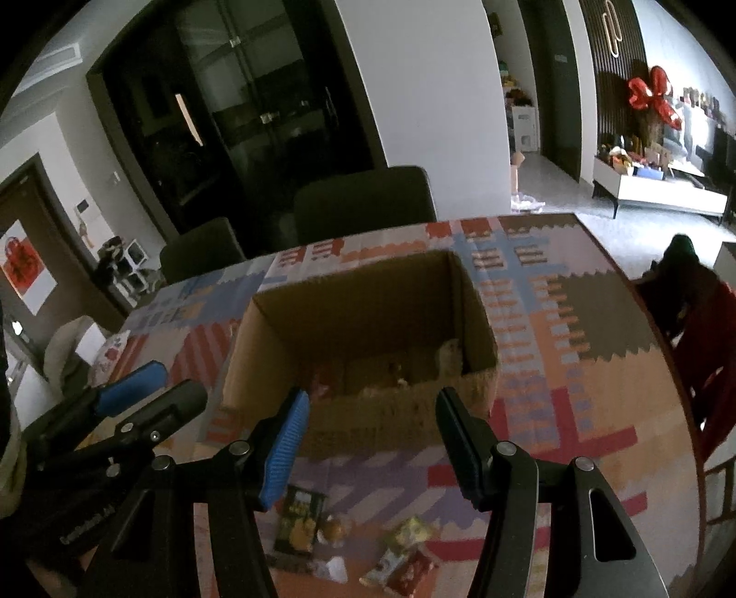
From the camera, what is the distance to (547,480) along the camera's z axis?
0.211 ft

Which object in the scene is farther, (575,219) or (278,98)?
(278,98)

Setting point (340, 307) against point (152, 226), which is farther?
point (152, 226)

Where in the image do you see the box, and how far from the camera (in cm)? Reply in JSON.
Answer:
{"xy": [364, 322], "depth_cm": 34.1}

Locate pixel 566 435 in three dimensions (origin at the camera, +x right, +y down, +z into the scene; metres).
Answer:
(0.221, 0.135, 0.246)

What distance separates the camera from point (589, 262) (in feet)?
1.308

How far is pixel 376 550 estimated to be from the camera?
22.4 centimetres

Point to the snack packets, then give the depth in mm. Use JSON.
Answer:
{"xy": [299, 518], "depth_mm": 256}

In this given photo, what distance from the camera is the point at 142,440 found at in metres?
0.082

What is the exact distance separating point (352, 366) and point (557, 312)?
31.3cm

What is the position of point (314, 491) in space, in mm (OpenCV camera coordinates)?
(-68, 207, 286)

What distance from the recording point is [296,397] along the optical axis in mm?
111

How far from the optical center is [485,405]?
0.687 feet

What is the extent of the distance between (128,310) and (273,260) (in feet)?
6.654

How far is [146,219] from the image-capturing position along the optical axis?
1.417 m

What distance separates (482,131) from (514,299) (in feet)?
3.510

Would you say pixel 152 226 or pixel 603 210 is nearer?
pixel 152 226

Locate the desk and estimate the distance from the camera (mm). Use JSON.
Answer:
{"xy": [598, 368], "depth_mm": 281}

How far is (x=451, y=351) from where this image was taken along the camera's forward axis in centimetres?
31.5

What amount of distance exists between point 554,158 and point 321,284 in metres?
3.387
